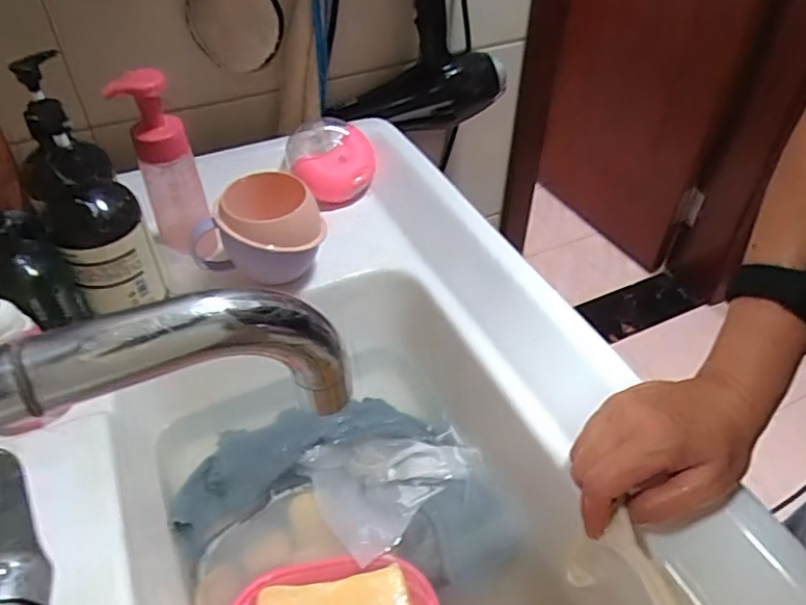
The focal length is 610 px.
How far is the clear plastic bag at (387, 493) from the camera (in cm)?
53.4
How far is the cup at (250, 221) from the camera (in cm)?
56.5
